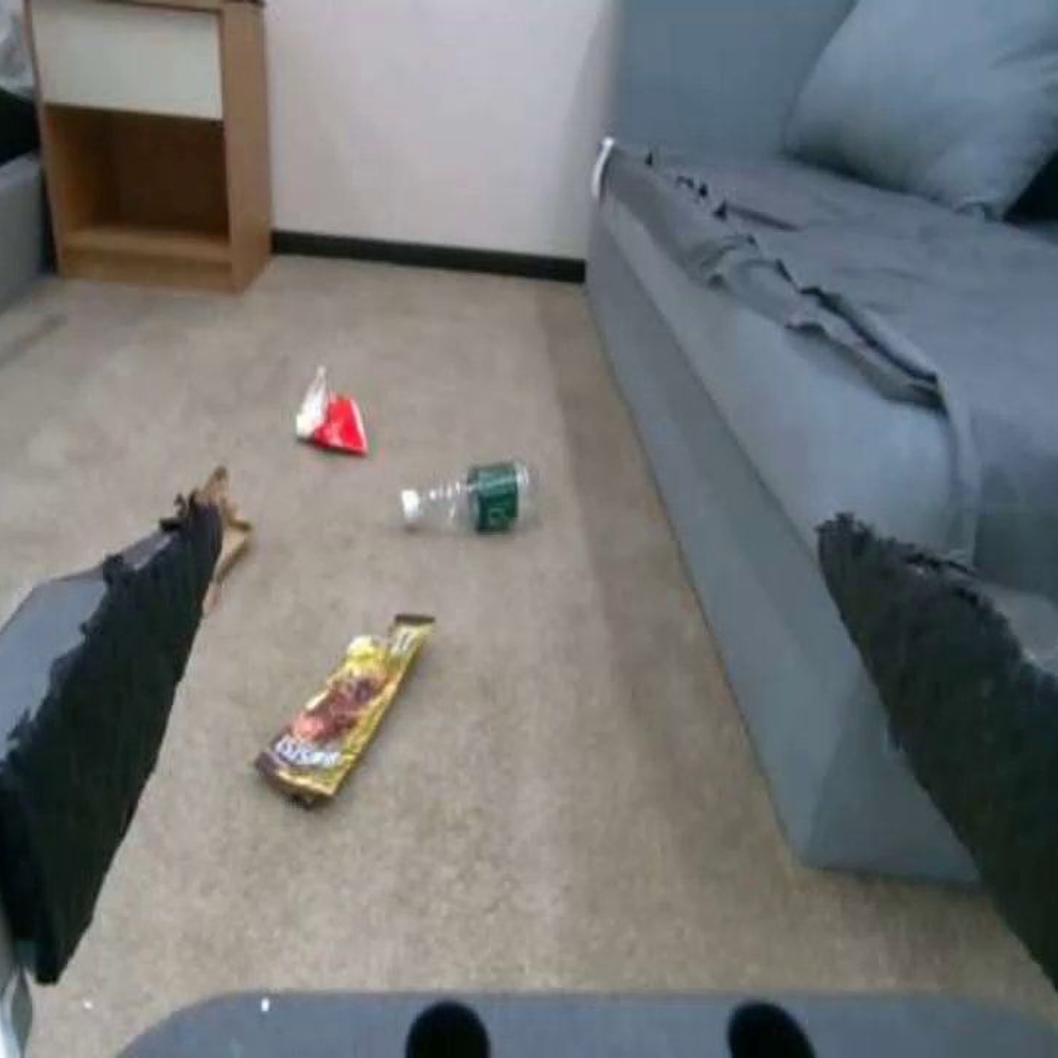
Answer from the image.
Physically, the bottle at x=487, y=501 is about 6 inches in length.
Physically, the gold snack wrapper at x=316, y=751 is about 8 inches in length.
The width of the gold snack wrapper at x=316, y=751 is 3 inches.
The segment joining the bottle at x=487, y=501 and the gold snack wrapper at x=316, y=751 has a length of 15 inches.
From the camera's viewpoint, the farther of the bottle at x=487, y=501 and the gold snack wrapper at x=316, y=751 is the bottle.
